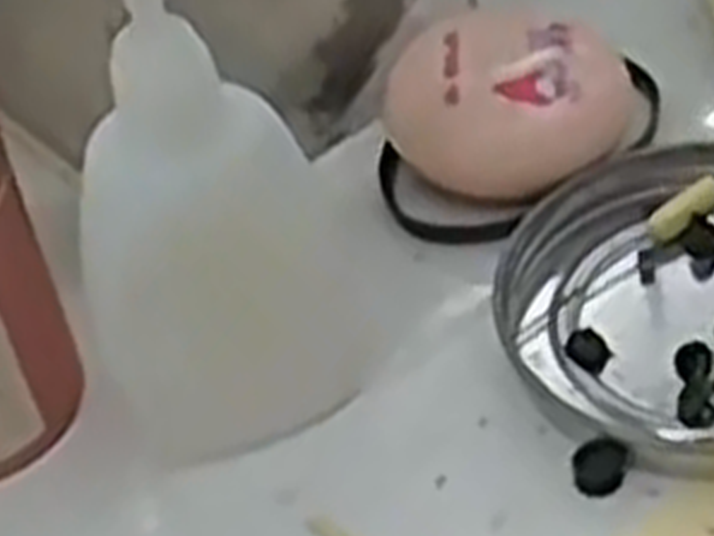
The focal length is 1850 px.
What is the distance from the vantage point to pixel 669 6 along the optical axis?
41.1cm

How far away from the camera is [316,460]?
0.333m

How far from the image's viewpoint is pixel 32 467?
0.338 meters

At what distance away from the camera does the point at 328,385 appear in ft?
1.099

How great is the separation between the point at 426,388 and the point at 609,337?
36 mm

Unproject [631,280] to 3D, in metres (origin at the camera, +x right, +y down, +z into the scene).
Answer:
(0.053, 0.002, 0.354)

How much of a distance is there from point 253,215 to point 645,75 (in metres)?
0.122

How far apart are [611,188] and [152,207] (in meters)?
0.107

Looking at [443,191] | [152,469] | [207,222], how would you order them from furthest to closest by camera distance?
[443,191] > [152,469] > [207,222]

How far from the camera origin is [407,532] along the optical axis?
1.047ft

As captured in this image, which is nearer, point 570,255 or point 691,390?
point 691,390

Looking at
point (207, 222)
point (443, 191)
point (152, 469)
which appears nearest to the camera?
point (207, 222)

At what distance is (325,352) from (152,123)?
5.7cm

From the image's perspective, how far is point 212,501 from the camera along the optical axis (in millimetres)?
329

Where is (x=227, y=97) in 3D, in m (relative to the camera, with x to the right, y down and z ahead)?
(-0.021, -0.027, 0.303)

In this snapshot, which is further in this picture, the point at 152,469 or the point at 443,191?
the point at 443,191

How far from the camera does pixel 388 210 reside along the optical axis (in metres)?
0.375

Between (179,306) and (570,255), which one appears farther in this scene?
(570,255)

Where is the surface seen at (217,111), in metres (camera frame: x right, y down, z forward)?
(-0.022, -0.025, 0.300)

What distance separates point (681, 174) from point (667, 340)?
43 millimetres

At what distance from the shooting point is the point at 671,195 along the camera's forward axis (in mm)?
367

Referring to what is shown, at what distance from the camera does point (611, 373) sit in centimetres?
33.8

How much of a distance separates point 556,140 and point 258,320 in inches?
3.06
